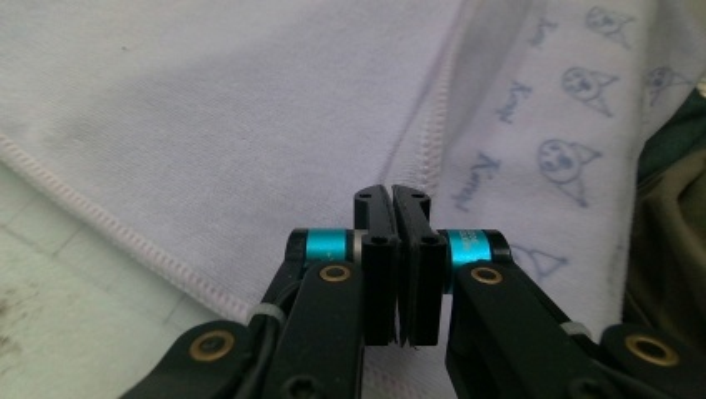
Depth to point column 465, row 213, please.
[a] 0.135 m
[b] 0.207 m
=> a
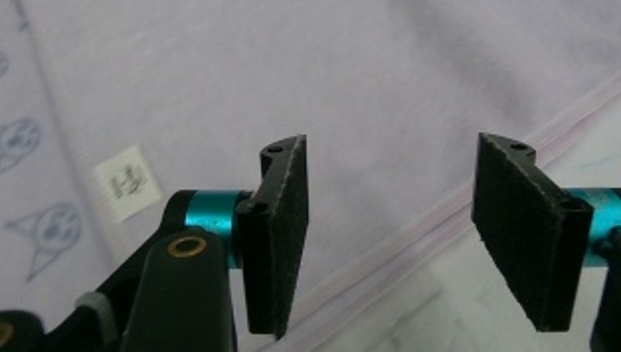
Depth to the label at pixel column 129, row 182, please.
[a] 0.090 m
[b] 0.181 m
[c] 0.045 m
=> b
